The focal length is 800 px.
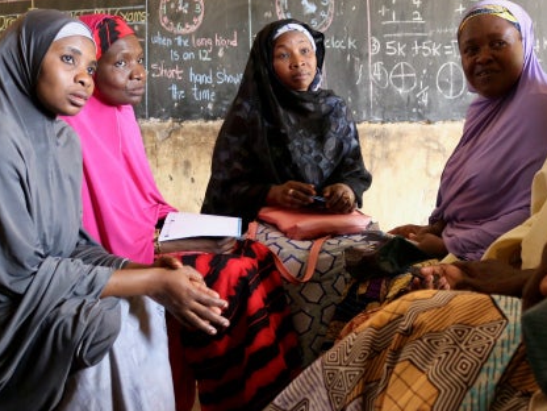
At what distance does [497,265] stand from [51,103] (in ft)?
4.04

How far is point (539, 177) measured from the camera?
2168mm

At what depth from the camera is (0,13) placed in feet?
19.9

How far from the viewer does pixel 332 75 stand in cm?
512

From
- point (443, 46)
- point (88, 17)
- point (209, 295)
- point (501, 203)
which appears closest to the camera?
point (209, 295)

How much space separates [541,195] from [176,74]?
3.75 m

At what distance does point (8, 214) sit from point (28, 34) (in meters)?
0.50

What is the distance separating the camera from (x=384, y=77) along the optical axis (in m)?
5.00

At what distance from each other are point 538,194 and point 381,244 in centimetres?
56

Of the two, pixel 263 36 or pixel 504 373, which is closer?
pixel 504 373

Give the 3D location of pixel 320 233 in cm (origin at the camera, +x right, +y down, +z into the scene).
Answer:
(16, 10, 281)

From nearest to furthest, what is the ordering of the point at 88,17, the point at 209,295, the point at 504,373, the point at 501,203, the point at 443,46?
the point at 504,373 < the point at 209,295 < the point at 501,203 < the point at 88,17 < the point at 443,46

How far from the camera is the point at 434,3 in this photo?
485cm

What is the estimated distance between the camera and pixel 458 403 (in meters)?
1.45

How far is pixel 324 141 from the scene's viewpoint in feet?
10.5

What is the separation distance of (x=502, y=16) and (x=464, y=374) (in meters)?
1.43

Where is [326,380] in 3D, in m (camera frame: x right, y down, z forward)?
(0.12, 0.38, 1.76)

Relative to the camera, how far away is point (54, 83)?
2108mm

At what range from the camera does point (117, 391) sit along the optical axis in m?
1.97

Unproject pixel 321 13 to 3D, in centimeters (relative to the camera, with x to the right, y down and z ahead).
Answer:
(31, -122, 512)

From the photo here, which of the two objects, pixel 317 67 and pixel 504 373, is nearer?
pixel 504 373

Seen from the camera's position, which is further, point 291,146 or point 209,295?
point 291,146

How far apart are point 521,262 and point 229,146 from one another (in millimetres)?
1422
